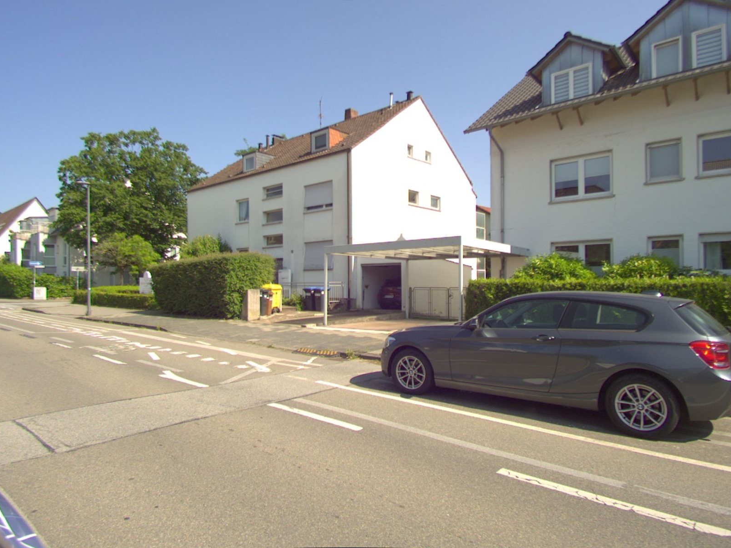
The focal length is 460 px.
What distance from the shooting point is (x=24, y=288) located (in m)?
37.0

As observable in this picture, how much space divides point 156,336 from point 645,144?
1478 cm

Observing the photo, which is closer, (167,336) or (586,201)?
(167,336)

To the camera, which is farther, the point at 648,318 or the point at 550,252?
the point at 550,252

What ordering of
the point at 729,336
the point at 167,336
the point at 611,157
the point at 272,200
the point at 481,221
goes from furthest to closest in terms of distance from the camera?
the point at 481,221 → the point at 272,200 → the point at 611,157 → the point at 167,336 → the point at 729,336

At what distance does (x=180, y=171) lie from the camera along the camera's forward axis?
40.9 m

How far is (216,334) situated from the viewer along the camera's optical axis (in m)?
11.1

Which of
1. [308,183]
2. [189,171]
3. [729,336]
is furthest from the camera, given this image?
[189,171]

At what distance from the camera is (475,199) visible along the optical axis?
3166cm

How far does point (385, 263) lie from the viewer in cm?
2350

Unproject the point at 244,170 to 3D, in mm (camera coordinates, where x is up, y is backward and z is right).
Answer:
(6020, -27056, -7256)

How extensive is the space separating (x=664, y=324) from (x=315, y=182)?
792 inches

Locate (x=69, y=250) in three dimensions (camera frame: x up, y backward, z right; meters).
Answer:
(2.23, -43.40, -28.85)

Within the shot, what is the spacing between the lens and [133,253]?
30.0 meters

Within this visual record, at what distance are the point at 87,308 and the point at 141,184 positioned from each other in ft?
69.7

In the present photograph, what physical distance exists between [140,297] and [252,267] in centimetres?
923

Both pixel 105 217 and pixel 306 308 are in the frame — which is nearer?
pixel 306 308

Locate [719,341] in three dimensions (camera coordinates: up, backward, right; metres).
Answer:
(-0.62, -4.39, 3.31)

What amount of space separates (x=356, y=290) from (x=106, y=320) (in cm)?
1061

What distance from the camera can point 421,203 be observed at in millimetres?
26126

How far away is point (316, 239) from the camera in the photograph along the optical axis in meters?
23.2

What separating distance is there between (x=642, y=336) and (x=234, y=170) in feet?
88.4

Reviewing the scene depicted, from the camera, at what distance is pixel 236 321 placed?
14542mm
